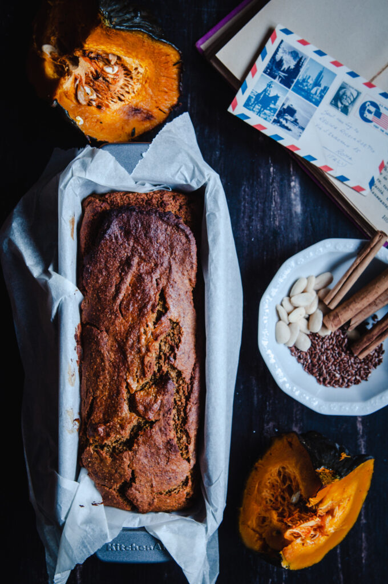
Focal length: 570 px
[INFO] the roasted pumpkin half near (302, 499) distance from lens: 538 millimetres
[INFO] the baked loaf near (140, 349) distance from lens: 462 millimetres
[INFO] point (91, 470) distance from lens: 473 millimetres
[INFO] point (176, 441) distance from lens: 470 millimetres
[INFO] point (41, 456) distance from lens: 504 millimetres
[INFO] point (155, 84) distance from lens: 500 millimetres
